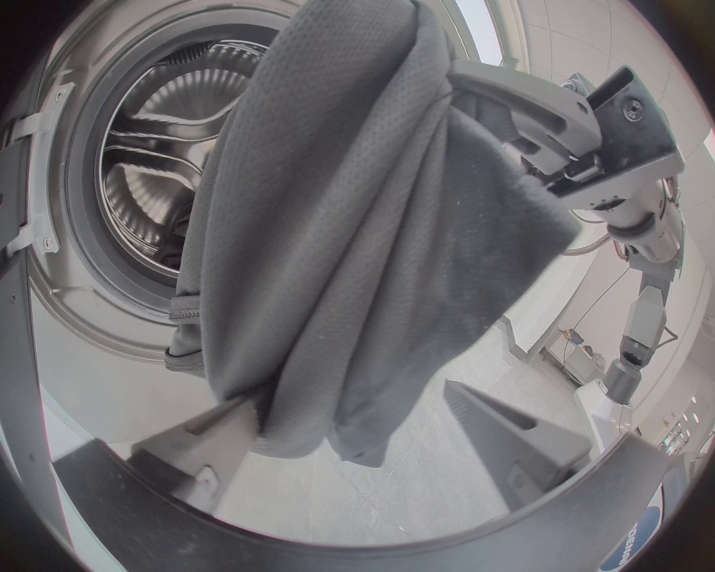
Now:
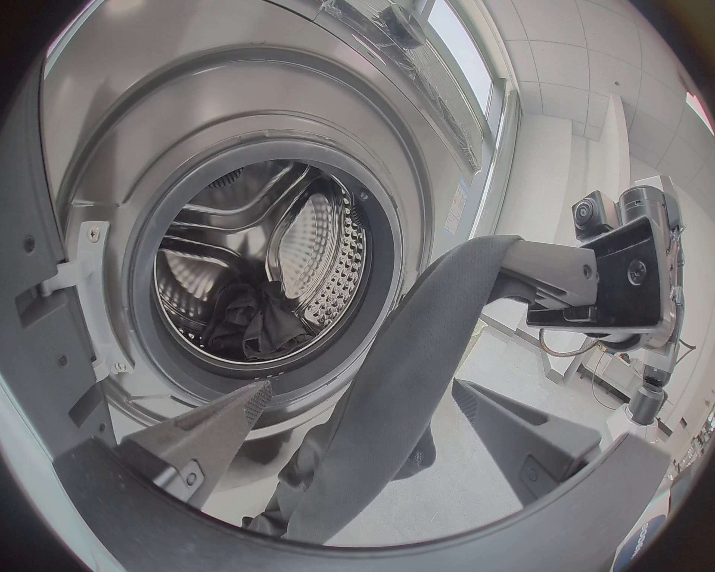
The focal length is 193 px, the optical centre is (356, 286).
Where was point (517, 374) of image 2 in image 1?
[484, 344]
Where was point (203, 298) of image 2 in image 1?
[161, 223]
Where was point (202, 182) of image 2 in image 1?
moved
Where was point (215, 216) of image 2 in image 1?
[181, 127]
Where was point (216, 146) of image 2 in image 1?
moved
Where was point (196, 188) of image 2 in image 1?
moved
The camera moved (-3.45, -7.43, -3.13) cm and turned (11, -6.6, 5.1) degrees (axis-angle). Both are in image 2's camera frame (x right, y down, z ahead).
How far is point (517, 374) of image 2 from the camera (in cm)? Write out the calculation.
Match in image 1: (484, 344)
Lens distortion: too large to triangulate
Depth ~ 111.4 cm
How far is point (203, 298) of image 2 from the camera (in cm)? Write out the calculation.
Match in image 1: (161, 223)
Lens distortion: too large to triangulate
Depth ~ 38.3 cm
